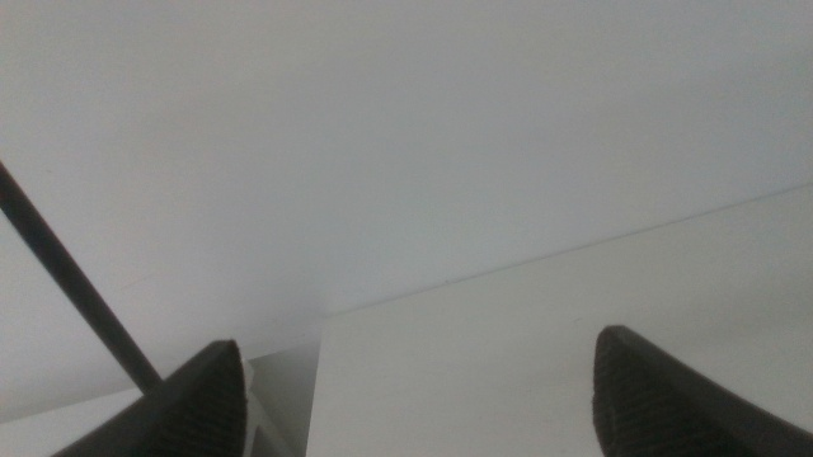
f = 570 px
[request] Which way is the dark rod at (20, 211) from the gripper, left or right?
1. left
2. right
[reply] 1. left
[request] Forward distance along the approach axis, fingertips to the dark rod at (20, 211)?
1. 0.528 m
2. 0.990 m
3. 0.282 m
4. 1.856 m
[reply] 3. 0.282 m
